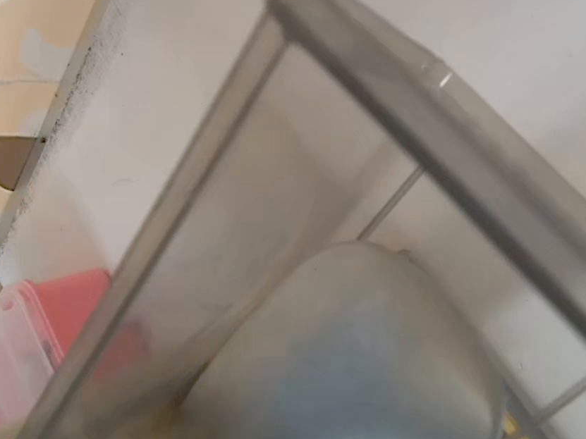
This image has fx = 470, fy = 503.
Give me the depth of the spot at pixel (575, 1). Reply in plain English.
It's roughly 8.0 inches from the lens.
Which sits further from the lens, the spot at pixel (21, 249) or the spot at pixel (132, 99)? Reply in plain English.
The farther one is the spot at pixel (21, 249).
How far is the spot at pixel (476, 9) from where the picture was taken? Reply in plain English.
Looks like 9.1 inches.
